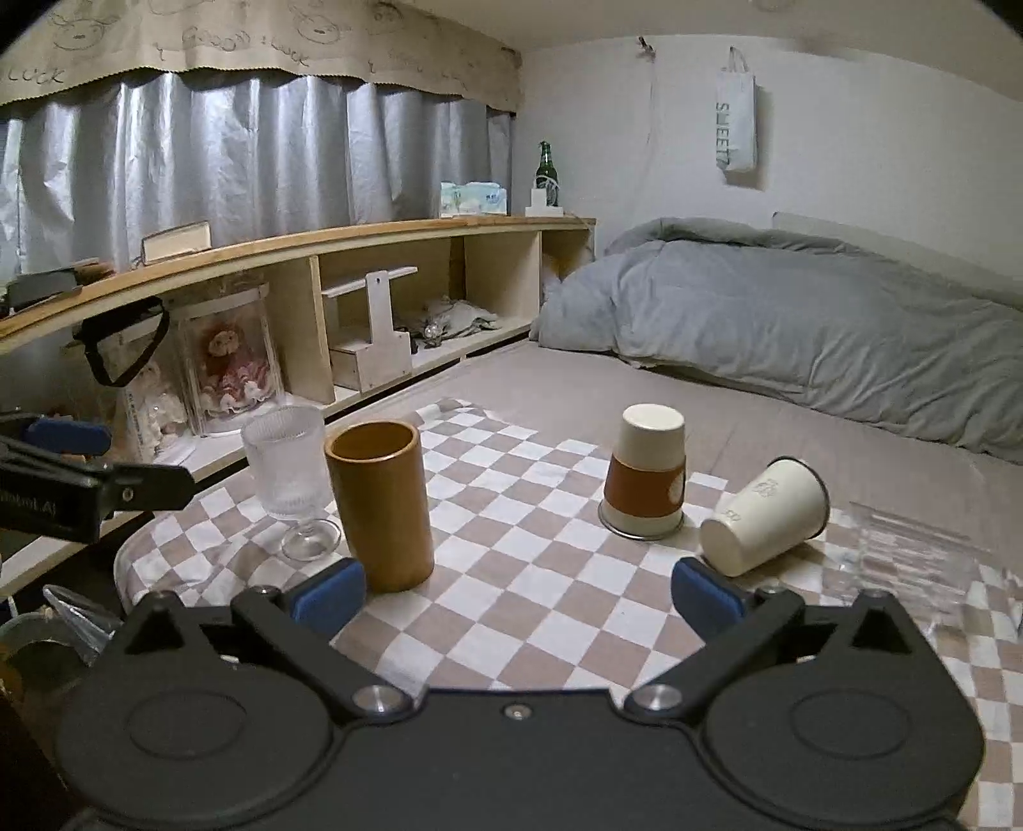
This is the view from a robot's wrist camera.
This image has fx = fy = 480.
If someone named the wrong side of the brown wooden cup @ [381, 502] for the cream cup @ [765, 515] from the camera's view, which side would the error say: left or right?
Left
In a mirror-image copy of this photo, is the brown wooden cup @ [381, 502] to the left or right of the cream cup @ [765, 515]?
Right
